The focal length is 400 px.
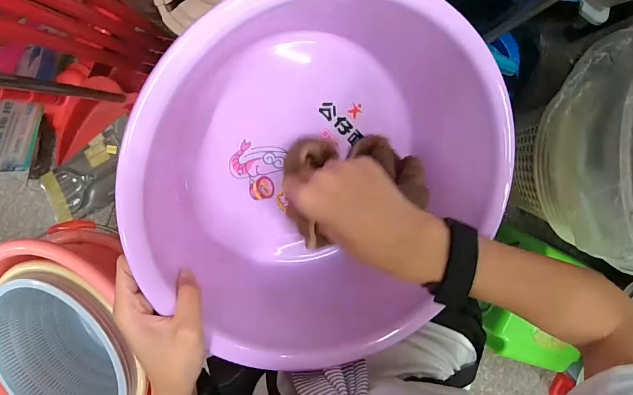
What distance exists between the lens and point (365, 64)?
0.370 meters

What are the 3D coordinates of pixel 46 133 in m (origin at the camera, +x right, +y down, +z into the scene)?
(-0.630, -0.153, 0.788)

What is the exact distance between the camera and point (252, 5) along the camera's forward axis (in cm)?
21.8

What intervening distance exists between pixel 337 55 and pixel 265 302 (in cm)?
23.8

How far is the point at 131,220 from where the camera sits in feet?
0.791

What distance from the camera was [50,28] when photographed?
1.273ft

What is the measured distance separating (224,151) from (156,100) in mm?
145

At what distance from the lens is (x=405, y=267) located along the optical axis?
0.933ft

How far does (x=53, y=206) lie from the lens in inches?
29.78

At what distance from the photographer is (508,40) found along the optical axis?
70.8 cm

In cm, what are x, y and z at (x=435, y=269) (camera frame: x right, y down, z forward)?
(8.6, 5.0, 27.7)

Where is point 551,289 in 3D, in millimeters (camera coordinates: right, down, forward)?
(190, 71, 276)

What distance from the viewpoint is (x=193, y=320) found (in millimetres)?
268

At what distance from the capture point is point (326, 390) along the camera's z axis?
31.5cm
